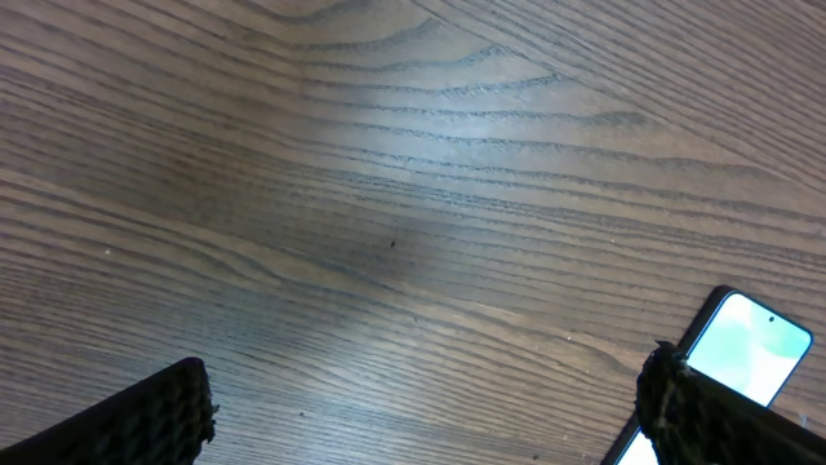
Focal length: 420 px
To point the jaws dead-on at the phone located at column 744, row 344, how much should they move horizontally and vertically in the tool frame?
Right by 0.194 m / down by 0.093 m.

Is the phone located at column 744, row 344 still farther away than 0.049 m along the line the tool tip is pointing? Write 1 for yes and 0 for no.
1

